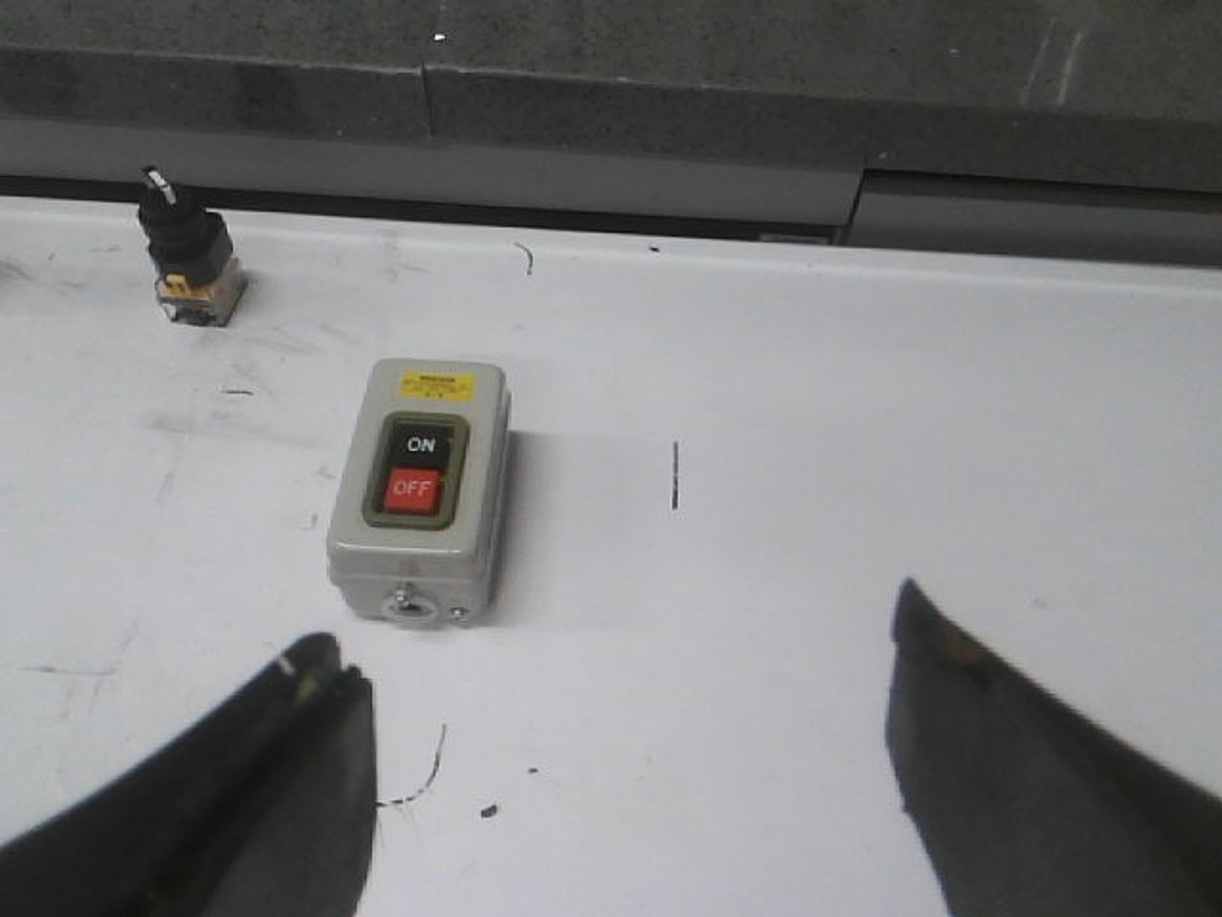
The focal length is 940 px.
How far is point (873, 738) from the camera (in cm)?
34.6
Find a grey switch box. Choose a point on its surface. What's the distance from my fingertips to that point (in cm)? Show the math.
Where the fingertips would meet: at (629, 694), depth: about 11.7 cm
Grey switch box: at (413, 535), depth: about 33.4 cm
Ahead = object depth - fingertip depth = 33.4 - 11.7 = 21.7 cm
Right of the fingertips: about -7.1 cm
Down from the fingertips: about 0.3 cm
Distance = sqrt(ahead^2 + right^2 + down^2) = sqrt(21.7^2 + (-7.1)^2 + 0.3^2) = 22.8 cm
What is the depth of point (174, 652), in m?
0.357
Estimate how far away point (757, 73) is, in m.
0.456
